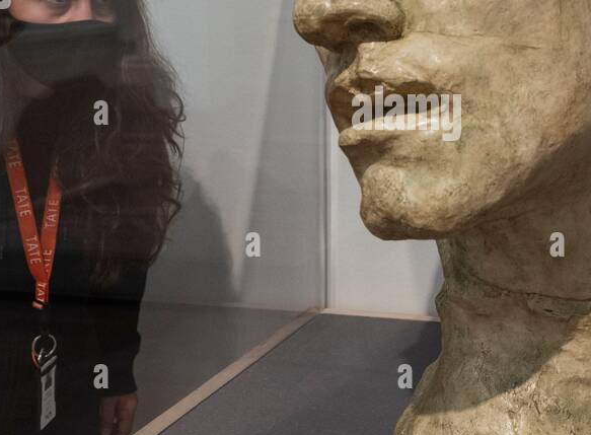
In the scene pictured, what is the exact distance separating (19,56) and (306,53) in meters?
1.28

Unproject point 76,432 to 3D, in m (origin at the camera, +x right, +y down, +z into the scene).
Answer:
(-0.52, 0.52, 2.73)

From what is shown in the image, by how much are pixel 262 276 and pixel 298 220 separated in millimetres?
239

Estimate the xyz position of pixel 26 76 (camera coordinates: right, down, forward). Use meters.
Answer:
(-0.59, -0.31, 2.46)

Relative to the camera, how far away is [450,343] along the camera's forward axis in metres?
2.21

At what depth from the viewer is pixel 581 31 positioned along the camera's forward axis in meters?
1.79

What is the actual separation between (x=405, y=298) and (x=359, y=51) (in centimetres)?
186

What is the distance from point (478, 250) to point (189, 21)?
1225mm

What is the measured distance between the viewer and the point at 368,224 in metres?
1.90

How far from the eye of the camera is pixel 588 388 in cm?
208

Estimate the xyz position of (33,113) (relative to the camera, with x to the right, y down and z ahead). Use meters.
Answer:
(-0.58, -0.24, 2.51)

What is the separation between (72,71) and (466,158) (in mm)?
1157

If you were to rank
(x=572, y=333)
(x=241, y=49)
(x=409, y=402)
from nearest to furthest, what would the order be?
(x=572, y=333), (x=409, y=402), (x=241, y=49)

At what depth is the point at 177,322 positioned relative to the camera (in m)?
3.08

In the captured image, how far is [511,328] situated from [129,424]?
1159 millimetres

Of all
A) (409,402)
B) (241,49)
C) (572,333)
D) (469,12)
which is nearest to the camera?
(469,12)

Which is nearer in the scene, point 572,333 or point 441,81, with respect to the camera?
point 441,81

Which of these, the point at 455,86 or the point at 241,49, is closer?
the point at 455,86

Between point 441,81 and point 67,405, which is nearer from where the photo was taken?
point 441,81

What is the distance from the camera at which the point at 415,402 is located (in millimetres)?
2259

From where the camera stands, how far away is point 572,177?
199cm

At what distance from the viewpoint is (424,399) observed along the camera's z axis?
2.23 meters

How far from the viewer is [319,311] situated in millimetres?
3686
